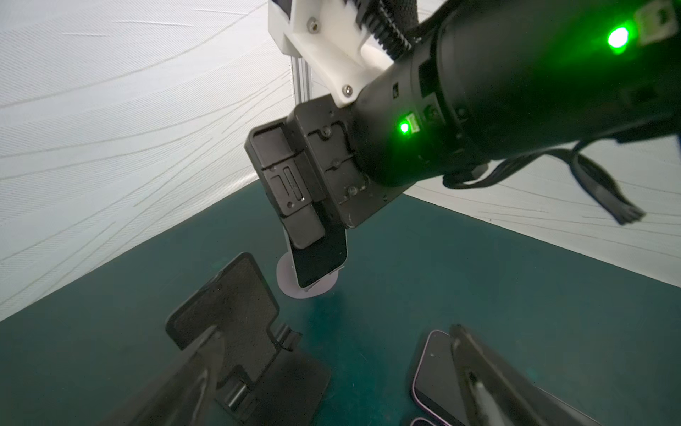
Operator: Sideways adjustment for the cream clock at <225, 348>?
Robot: no cream clock in this image
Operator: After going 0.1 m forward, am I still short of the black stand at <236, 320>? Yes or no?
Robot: no
